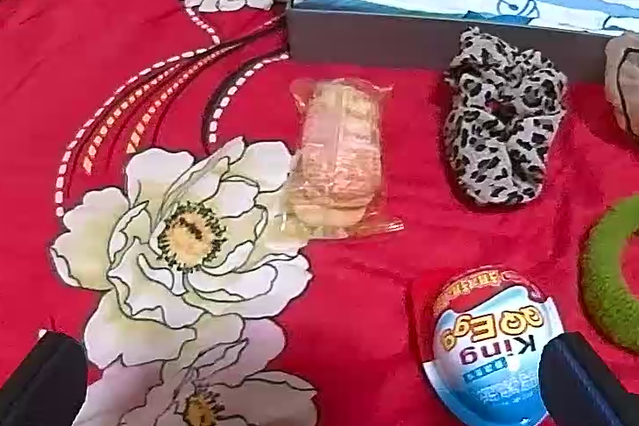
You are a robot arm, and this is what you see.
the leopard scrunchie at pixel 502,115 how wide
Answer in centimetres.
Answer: 5.0 cm
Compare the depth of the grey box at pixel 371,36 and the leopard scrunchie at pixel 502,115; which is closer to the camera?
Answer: Should be the leopard scrunchie.
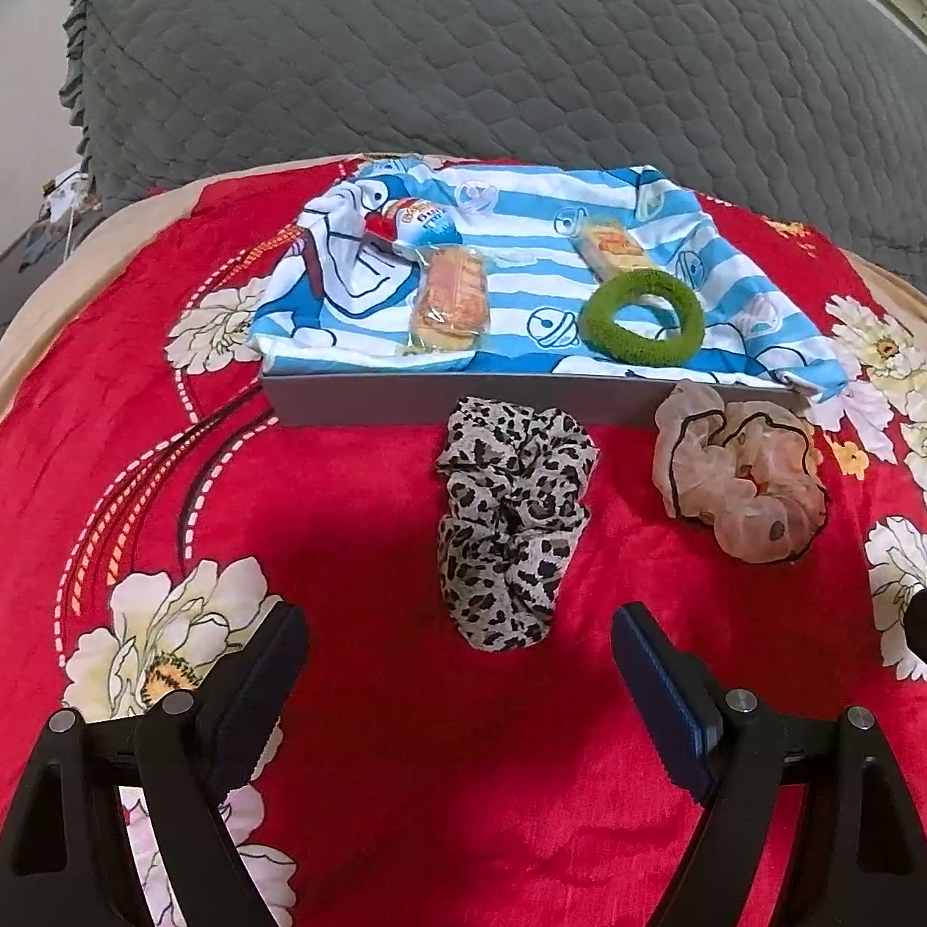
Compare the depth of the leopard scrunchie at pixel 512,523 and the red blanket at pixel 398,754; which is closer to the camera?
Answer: Should be the red blanket.
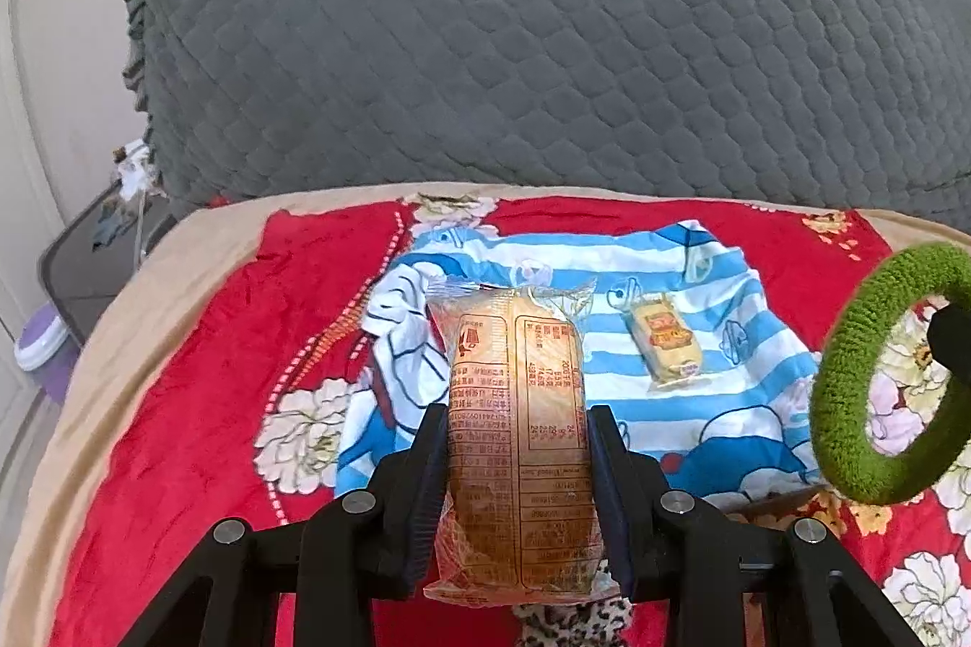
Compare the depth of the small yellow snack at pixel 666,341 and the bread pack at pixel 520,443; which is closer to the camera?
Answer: Should be the bread pack.
